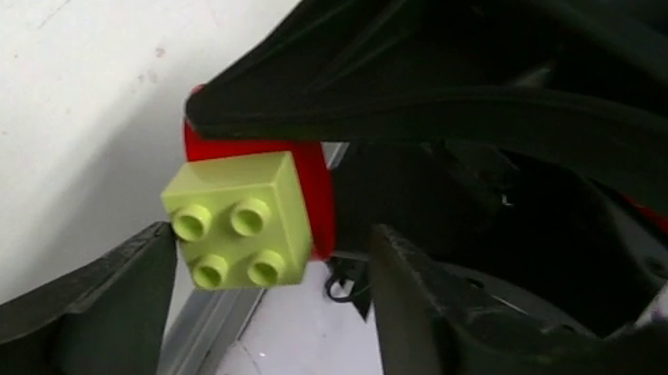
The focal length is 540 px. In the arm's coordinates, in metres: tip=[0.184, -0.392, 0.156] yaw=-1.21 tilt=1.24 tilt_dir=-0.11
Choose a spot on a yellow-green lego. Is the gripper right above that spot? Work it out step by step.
Yellow-green lego: at (238, 207)
Going straight down, the gripper lands at: (30, 236)
Offset right in the image ≈ -0.019 m (measured in the arm's xy plane; from this camera angle, the point appears right of the landing spot)
Offset up in the image ≈ 0.007 m
Image right, in the arm's axes = (cos(yaw), sin(yaw)) = (cos(-1.21), sin(-1.21)) = (0.353, -0.936)
Image up, in the arm's axes = (-sin(yaw), cos(yaw)) = (0.936, 0.353)
Move = offset right × image right + offset up × image up = -0.019 × (0.353, -0.936) + 0.007 × (0.936, 0.353) = (0.000, 0.020) m
New position = tip + move = (0.184, -0.392) + (0.000, 0.020) = (0.184, -0.372) m
Length of the move = √(0.000² + 0.020²) = 0.02000 m
Lined up (within 0.02 m)? 0.02000 ≥ 0.02, so no
